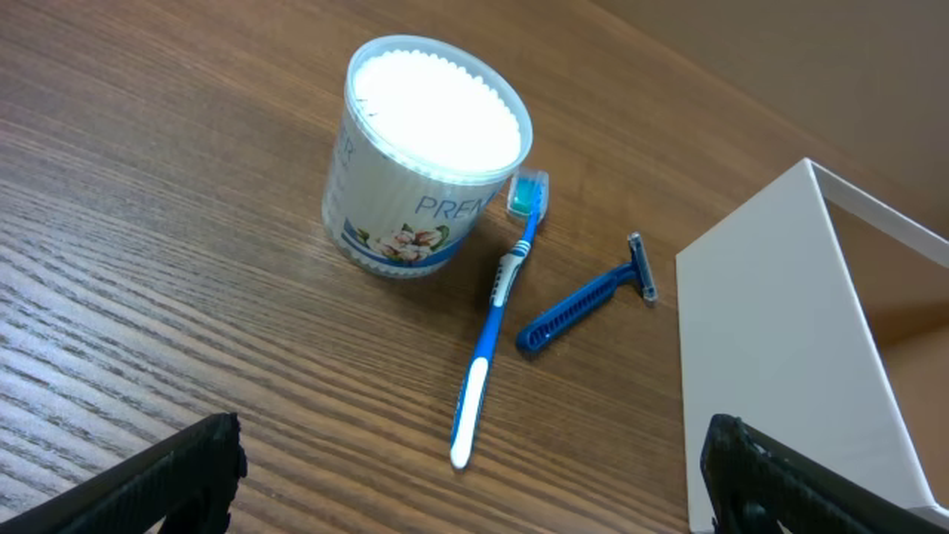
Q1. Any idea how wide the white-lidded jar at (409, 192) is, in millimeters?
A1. The white-lidded jar at (409, 192): about 70 millimeters.

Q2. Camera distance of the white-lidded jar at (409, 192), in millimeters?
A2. 188 millimeters or so.

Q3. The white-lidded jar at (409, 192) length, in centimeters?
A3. Best guess, 10.9 centimeters.

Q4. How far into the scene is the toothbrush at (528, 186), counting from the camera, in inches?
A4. That's 12.0 inches.

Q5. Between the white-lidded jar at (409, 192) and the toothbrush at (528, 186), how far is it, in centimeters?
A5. It comes to 13.4 centimeters.

